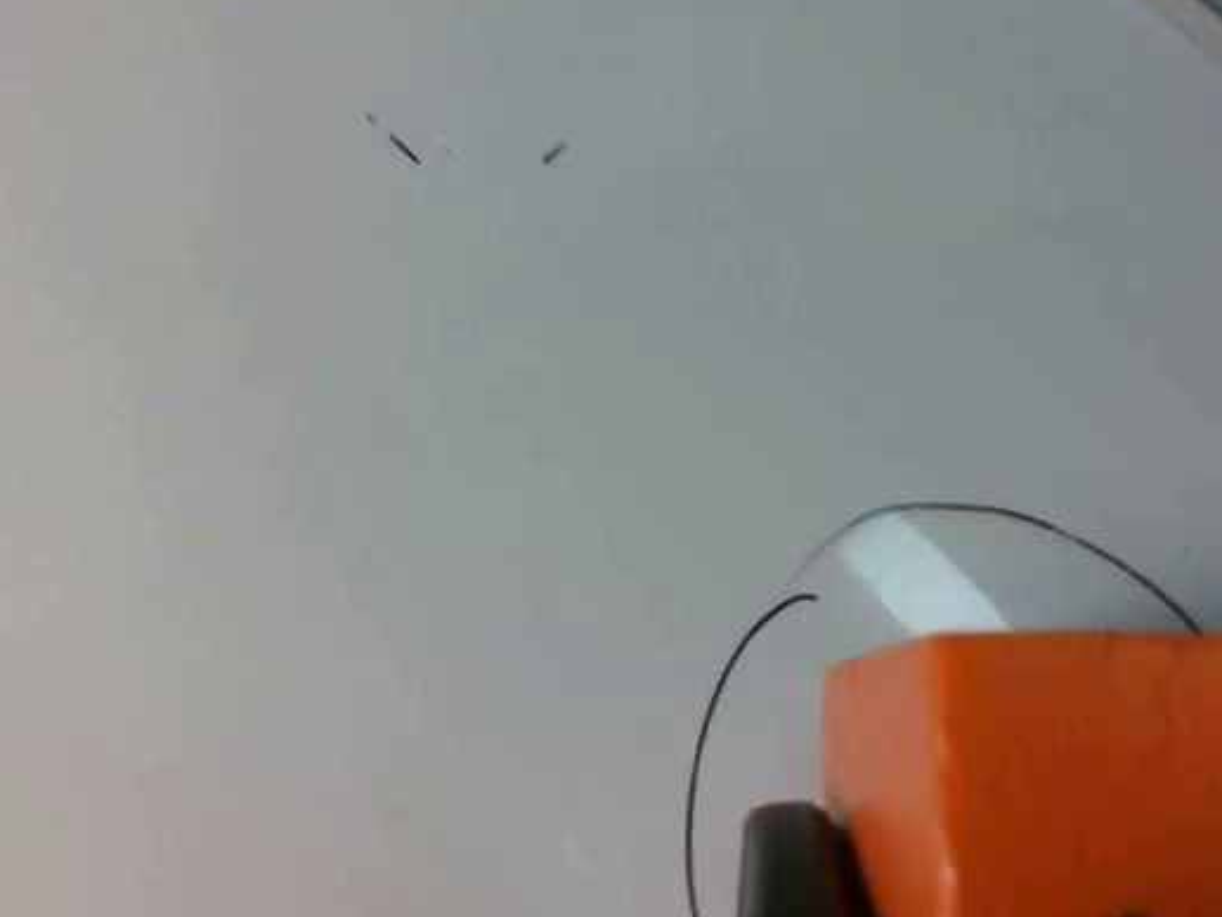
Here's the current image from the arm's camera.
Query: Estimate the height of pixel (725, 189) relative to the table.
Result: 0.0 cm
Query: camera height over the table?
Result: 31.7 cm
